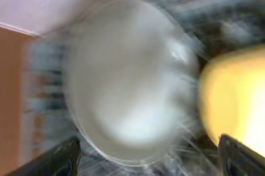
* **fingertip-to-white plate at (130, 90) lateral offset:** left 3.2 cm
* **tool tip to the yellow bowl at (261, 100):** 9.0 cm
* **approach-axis distance from the gripper tips to the white plate at (130, 90):** 16.3 cm
